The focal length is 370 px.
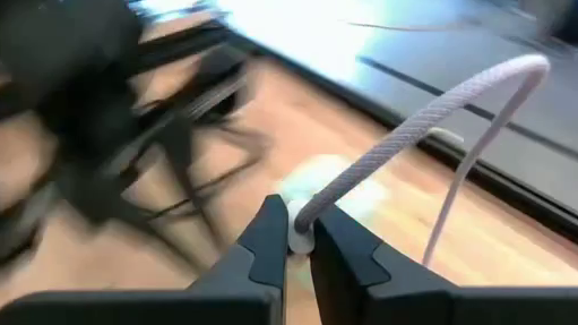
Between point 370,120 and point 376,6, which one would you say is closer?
point 370,120

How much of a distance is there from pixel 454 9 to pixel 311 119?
10.652 ft

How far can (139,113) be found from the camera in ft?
0.64

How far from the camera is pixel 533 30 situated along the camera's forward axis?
2850 millimetres

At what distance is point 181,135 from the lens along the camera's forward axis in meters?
0.20

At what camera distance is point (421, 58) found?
2.57 meters

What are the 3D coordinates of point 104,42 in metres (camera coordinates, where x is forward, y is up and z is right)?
(0.153, 0.052, -0.080)

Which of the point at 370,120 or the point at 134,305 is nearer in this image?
the point at 134,305

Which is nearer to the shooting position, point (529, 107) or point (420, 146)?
point (420, 146)

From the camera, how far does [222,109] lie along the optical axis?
0.800 feet

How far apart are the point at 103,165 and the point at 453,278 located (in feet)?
1.02

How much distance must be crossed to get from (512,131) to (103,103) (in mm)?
2164

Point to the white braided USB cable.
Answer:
[434, 116]

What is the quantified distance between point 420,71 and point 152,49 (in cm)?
210.4

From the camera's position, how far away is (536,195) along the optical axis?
39.4 centimetres

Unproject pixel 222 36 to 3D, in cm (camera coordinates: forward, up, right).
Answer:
(71.7, 25.0, -13.3)

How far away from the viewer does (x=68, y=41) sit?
14.5 centimetres

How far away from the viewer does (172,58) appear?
0.66 meters
